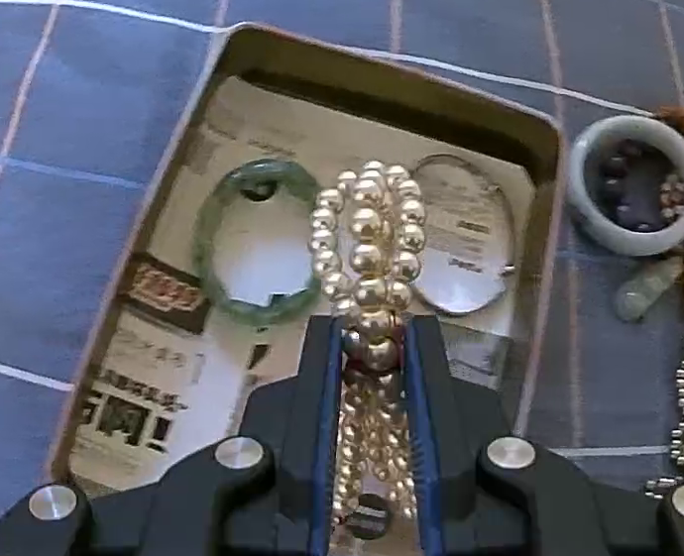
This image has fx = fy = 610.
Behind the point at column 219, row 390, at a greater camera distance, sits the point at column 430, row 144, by 3.8 cm.
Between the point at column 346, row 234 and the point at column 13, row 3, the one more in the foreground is the point at column 346, row 234.
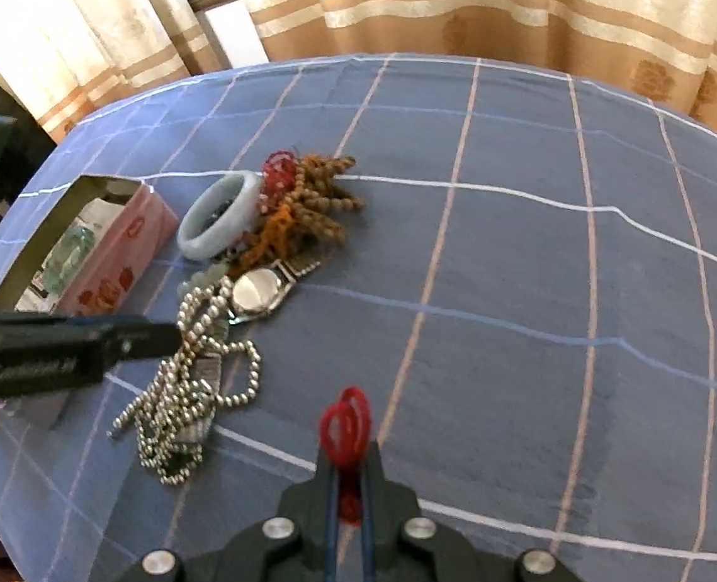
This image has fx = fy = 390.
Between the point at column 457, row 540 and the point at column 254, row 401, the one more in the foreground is the point at column 457, row 540.
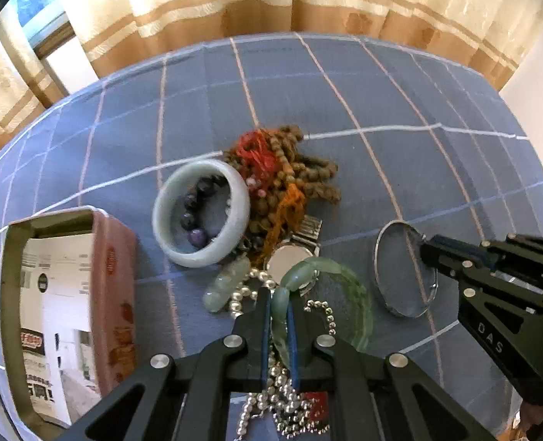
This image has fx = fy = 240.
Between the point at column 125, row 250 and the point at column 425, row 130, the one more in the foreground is the point at column 125, row 250.
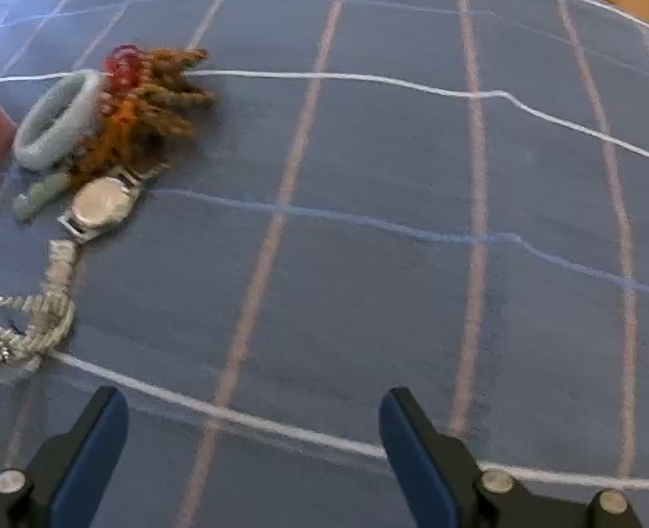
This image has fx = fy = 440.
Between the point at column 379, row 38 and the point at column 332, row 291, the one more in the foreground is the point at column 332, row 291.
